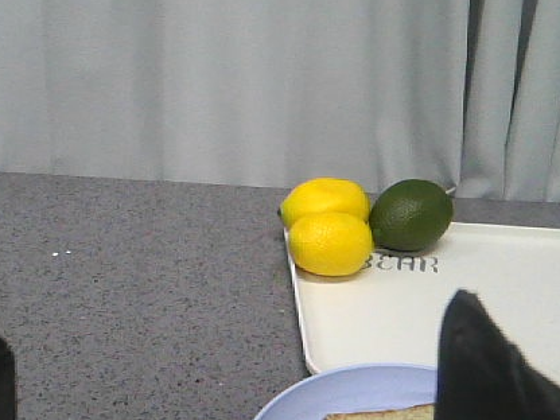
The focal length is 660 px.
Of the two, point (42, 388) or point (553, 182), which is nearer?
point (42, 388)

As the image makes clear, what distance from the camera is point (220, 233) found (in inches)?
25.28

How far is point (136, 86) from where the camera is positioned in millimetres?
698

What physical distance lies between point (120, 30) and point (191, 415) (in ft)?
1.38

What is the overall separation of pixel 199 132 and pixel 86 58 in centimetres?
14.2

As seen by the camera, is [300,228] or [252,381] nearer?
[252,381]

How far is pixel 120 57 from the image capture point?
0.68 m

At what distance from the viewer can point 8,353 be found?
9.3 centimetres

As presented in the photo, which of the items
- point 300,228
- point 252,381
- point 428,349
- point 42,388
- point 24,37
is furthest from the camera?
point 24,37

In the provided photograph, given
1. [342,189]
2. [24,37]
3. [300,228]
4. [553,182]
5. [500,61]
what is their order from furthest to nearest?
[553,182], [500,61], [24,37], [342,189], [300,228]

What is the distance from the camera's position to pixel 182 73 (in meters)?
0.70

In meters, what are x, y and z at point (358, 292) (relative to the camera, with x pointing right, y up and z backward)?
(0.067, -0.070, -0.564)

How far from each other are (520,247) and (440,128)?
0.525ft

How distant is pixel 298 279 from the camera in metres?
0.57

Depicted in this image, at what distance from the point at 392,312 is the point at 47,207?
1.163 feet

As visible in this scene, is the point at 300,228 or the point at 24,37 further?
the point at 24,37

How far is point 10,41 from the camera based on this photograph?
0.66 m

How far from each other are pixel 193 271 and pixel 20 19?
1.035ft

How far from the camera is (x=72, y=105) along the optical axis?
0.70m

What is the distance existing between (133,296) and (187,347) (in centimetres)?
7.8

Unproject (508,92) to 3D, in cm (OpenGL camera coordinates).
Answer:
(24.7, 12.8, -74.0)

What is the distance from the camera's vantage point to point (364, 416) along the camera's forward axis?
36.7cm

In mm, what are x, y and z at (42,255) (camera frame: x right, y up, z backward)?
(-208, -40, -569)
